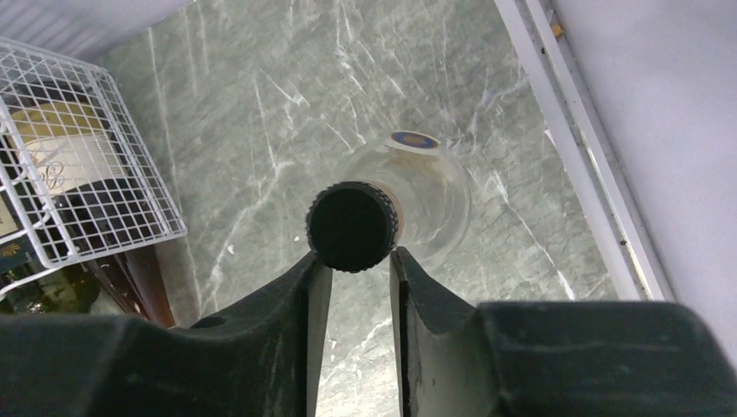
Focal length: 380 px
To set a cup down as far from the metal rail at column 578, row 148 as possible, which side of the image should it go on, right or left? left
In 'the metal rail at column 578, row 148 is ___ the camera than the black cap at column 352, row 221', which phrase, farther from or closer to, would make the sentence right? farther from
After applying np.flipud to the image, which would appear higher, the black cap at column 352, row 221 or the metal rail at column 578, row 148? the black cap
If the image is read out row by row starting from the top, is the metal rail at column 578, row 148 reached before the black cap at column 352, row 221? yes
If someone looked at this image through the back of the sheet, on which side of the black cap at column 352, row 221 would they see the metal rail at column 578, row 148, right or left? left
